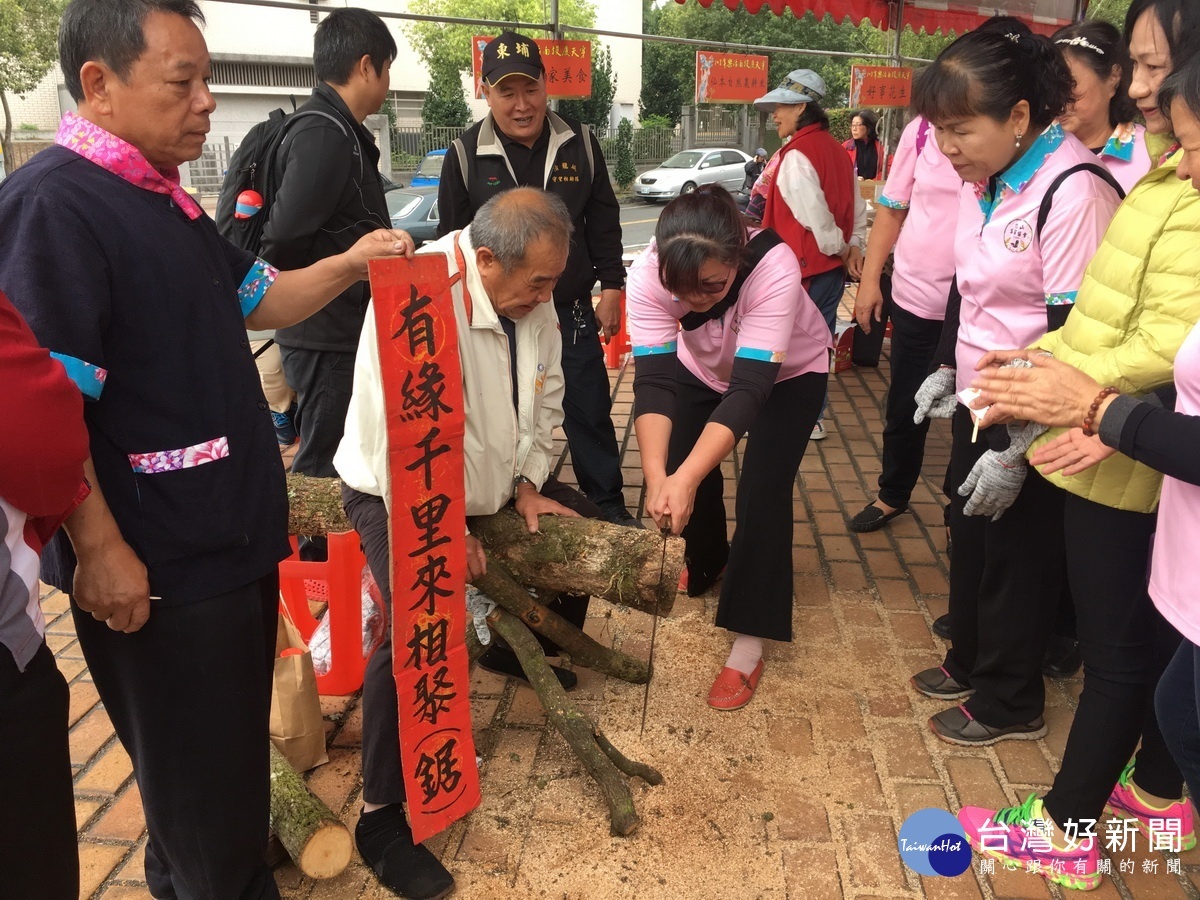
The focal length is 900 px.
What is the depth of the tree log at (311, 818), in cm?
225.6
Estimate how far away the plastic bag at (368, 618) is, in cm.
296.7
